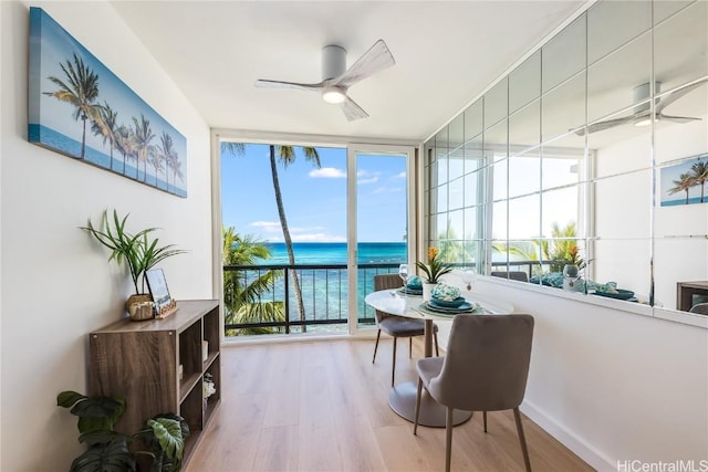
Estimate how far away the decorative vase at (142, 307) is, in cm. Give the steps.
Endpoints: (125, 307), (154, 307)
Physical span: about 15.8 cm
Span in the image = 154 - 125 = 29 px
Focal length: about 290 px
Distance = focal length * physical span / span in the image = 290 * 15.8 / 29 = 158.0 cm
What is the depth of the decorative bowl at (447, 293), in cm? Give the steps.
Endpoints: (431, 291), (461, 296)
Physical span: about 19.0 cm
Span in the image = sqrt((461 - 431)^2 + (296 - 291)^2) = 30 px
Distance = focal length * physical span / span in the image = 290 * 19.0 / 30 = 183.7 cm
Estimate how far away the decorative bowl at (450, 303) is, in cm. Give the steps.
Endpoints: (430, 303), (467, 303)
Physical span: about 23.1 cm
Span in the image = 467 - 430 = 37 px
Distance = focal length * physical span / span in the image = 290 * 23.1 / 37 = 181.1 cm
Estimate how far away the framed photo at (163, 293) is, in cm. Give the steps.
Endpoints: (154, 267), (167, 316)
Physical span: about 29.3 cm
Span in the image = sqrt((167 - 154)^2 + (316 - 267)^2) = 51 px
Distance = focal length * physical span / span in the image = 290 * 29.3 / 51 = 166.6 cm
